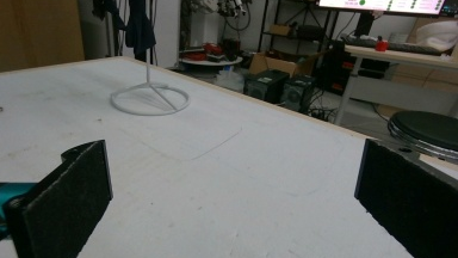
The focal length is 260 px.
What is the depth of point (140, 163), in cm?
29.4
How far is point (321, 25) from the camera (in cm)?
280.3
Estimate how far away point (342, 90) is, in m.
2.539
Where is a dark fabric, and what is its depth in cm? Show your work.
Location: (141, 38)
Opposite edges: (127, 25), (150, 25)
Span in pixels = 150 - 127 = 23 px
Actual span ≈ 3.3 cm
Depth = focal length · actual span / span in pixels = 260 · 3.3 / 23 = 37.3 cm
